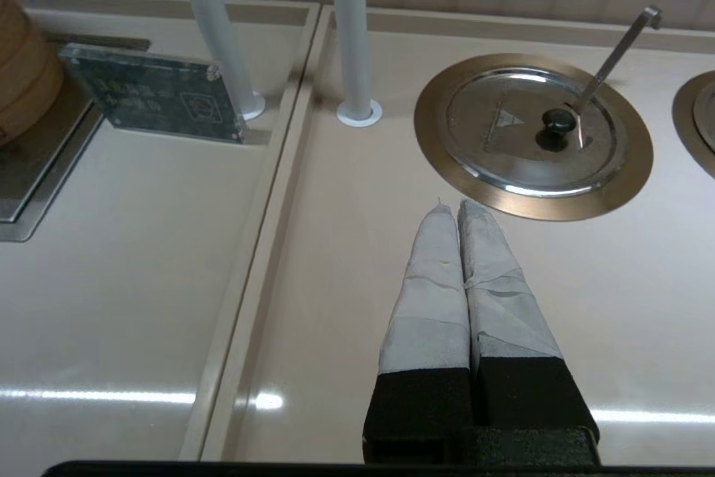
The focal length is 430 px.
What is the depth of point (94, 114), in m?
0.526
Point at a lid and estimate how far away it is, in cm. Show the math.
Position in the image: (486, 101)
Edges: (419, 99), (647, 175)
Span in the image = sqrt((647 - 419)^2 + (175 - 99)^2) = 240 px
True span: about 29.7 cm
Depth = focal length * true span / span in the image = 430 * 29.7 / 240 = 53.2 cm
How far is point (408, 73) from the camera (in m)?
0.593
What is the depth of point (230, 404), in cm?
33.4
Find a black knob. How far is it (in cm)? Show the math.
Position in the image: (559, 121)
Edges: (550, 150), (562, 108)
Span in the image = sqrt((562 - 550)^2 + (150 - 108)^2) = 44 px
True span: about 5.4 cm
Depth = focal length * true span / span in the image = 430 * 5.4 / 44 = 52.8 cm
